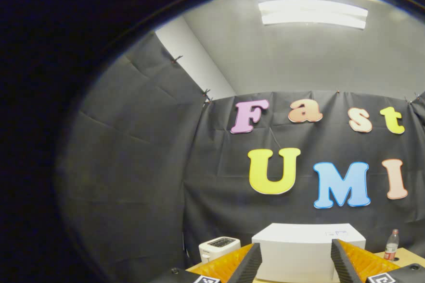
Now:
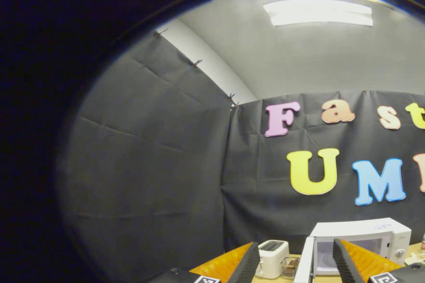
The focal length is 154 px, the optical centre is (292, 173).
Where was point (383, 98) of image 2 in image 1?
[357, 100]
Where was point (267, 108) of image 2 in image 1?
[237, 105]
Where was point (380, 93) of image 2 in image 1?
[355, 95]
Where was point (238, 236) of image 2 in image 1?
[197, 231]
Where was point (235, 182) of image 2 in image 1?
[197, 177]
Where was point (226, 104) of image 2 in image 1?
[200, 99]
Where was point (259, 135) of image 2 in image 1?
[225, 131]
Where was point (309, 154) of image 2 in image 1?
[270, 152]
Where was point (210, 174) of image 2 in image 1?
[174, 168]
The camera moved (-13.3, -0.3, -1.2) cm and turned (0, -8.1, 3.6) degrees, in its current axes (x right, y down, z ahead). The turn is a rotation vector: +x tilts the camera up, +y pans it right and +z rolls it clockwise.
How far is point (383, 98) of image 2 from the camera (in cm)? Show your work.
Same point in image 1: (357, 100)
Lens distortion: too large to triangulate
Depth ≈ 105.0 cm
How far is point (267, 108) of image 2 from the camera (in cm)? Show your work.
Same point in image 1: (237, 105)
Lens distortion: too large to triangulate
Depth ≈ 126.7 cm
